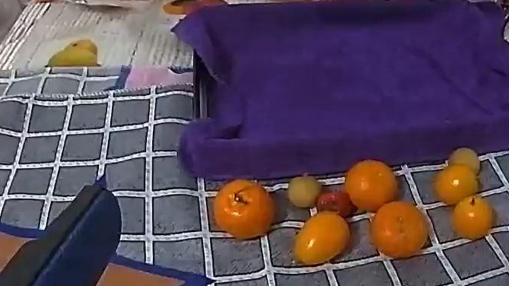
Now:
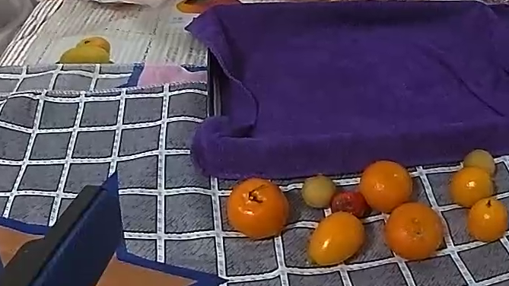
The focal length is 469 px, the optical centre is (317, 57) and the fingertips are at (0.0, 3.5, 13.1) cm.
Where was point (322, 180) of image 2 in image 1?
[307, 180]
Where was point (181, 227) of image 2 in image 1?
[169, 228]
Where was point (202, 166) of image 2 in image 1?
[190, 168]
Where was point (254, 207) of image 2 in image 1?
[240, 208]
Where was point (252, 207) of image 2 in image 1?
[238, 207]
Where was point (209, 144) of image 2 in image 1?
[196, 145]
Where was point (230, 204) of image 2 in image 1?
[217, 205]
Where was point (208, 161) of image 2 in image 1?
[195, 163]
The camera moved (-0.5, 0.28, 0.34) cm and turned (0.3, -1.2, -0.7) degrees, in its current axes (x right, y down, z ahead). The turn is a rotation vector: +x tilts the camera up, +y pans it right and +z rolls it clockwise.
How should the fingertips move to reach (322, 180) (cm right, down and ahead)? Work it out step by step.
In image 1: (307, 180)
Lens distortion: small
Without the rotation = (307, 180) rotated by (-0.3, 1.2, 0.7) degrees = (315, 183)
Parallax in x = 315 - 322 = -7 px, too small to triangulate
Depth by eye ≈ 34.2 cm
Right of the camera ≈ 0.4 cm
Down from the camera ≈ 9.2 cm
From the fingertips = (right, down, depth) - fingertips = (0.4, 9.2, 34.2) - (0.0, 3.5, 13.1) = (0.4, 5.7, 21.1) cm
Between the fingers? no
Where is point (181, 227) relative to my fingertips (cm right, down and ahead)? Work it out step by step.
In image 1: (169, 228)
Lens distortion: too large to triangulate
Depth by eye ≈ 31.4 cm
Right of the camera ≈ -9.8 cm
Down from the camera ≈ 12.2 cm
From the fingertips = (right, down, depth) - fingertips = (-9.8, 12.2, 31.4) - (0.0, 3.5, 13.1) = (-9.8, 8.7, 18.3) cm
Between the fingers? no
